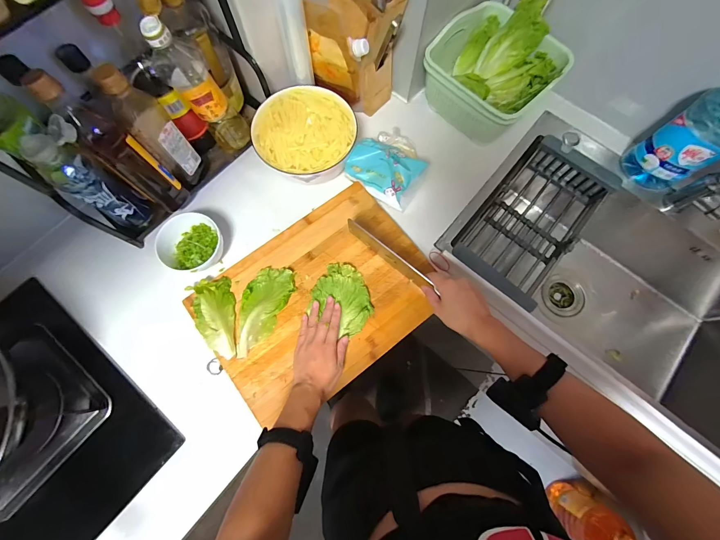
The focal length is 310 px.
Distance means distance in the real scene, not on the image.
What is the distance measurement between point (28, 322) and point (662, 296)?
1.386 metres

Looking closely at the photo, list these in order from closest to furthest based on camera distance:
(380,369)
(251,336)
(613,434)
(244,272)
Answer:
(613,434) < (251,336) < (244,272) < (380,369)

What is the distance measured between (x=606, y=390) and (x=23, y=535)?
0.999 meters

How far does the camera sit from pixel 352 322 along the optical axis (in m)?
0.556

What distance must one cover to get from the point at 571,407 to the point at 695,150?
1.802 feet

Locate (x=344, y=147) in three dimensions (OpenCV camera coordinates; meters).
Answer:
(-0.030, -0.233, 0.583)

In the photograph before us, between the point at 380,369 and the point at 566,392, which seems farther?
the point at 380,369

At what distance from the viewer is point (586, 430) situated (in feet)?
1.085

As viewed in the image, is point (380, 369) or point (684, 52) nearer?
point (684, 52)

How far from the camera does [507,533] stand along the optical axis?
27.3 cm

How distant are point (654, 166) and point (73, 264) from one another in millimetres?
1168

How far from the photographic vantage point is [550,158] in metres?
0.740

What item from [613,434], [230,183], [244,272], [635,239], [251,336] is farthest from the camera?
[635,239]

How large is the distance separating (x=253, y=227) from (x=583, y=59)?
91.2 centimetres

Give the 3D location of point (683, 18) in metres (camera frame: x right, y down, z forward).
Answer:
(0.612, -0.477, 0.582)

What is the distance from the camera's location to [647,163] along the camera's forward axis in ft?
2.038

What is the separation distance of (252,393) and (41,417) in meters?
0.357

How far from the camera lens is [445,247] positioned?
2.063ft

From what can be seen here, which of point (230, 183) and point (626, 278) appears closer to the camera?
point (230, 183)

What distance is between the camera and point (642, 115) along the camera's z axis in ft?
2.323

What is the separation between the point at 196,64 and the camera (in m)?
0.501

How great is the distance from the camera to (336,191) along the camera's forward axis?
0.651m

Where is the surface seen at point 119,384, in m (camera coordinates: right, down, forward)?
(-0.420, 0.200, 0.537)
